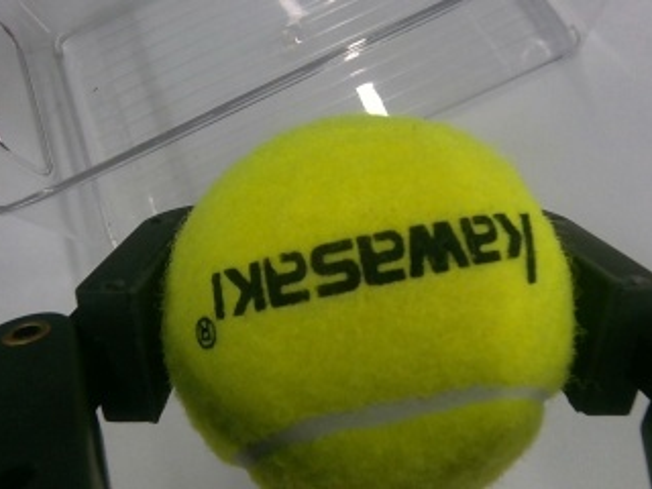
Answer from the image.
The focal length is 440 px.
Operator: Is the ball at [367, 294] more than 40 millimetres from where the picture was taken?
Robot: yes
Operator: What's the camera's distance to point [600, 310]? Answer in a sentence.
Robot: Along the camera's viewing axis, point [600, 310] is 75 millimetres out.
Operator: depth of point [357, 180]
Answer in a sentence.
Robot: From where the picture was taken, point [357, 180] is about 63 millimetres away.
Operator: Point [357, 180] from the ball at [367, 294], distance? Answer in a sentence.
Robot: The estimated distance from the ball at [367, 294] to point [357, 180] is 16 millimetres.
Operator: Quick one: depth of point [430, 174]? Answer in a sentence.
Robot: The z-distance from the camera to point [430, 174] is 64 millimetres.
